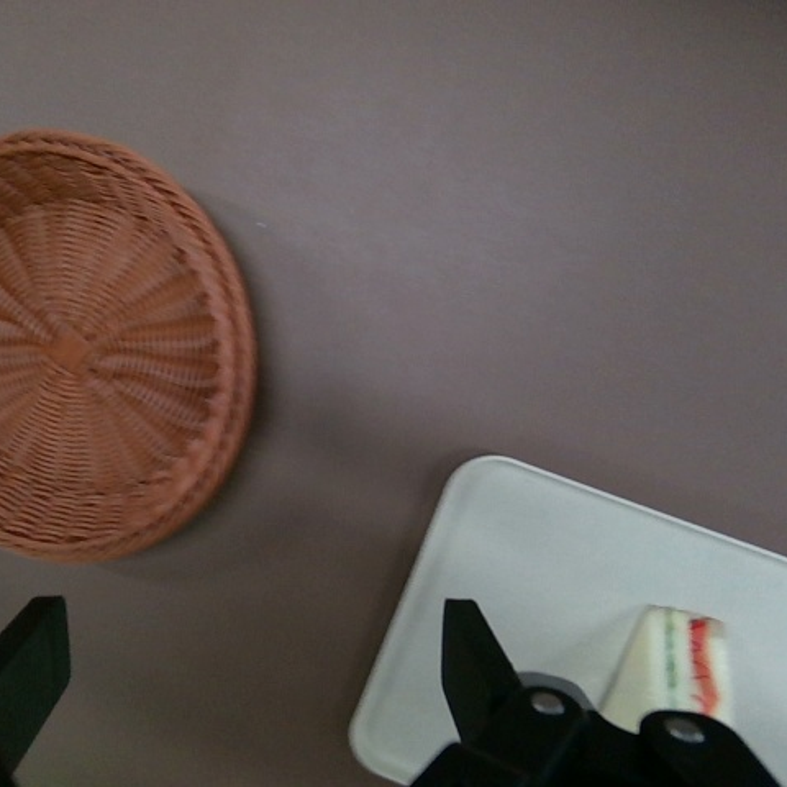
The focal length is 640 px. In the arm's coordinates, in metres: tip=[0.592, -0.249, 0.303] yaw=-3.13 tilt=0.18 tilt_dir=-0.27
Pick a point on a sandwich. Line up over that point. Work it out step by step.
Sandwich: pixel (677, 656)
Spot straight below the gripper: (359, 426)
Gap right in the picture ≈ 0.222 m
Gap up in the picture ≈ -0.158 m
Picture right, in the arm's axes = (cos(yaw), sin(yaw)) = (cos(-3.13), sin(-3.13)) = (-1.000, -0.012)
Picture up, in the arm's axes = (-sin(yaw), cos(yaw)) = (0.012, -1.000)
Move = gap right × picture right + gap up × picture up = 0.222 × (-1.000, -0.012) + (-0.158) × (0.012, -1.000) = (-0.224, 0.155) m
Goal = tip + move = (0.592, -0.249) + (-0.224, 0.155) = (0.368, -0.094) m
Distance to move = √((-0.224)² + 0.155²) = 0.272 m
Already lined up (within 0.02 m)? 0.272 ≥ 0.02, so no
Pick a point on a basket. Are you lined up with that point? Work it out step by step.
Basket: pixel (59, 345)
Spot straight below the gripper: (359, 426)
Gap right in the picture ≈ -0.220 m
Gap up in the picture ≈ 0.060 m
Picture right, in the arm's axes = (cos(yaw), sin(yaw)) = (cos(-3.13), sin(-3.13)) = (-1.000, -0.012)
Picture up, in the arm's axes = (-sin(yaw), cos(yaw)) = (0.012, -1.000)
Move = gap right × picture right + gap up × picture up = -0.220 × (-1.000, -0.012) + 0.060 × (0.012, -1.000) = (0.221, -0.057) m
Goal = tip + move = (0.592, -0.249) + (0.221, -0.057) = (0.813, -0.306) m
Distance to move = √(0.221² + (-0.057)²) = 0.228 m
Lined up (within 0.02 m)? 0.228 ≥ 0.02, so no
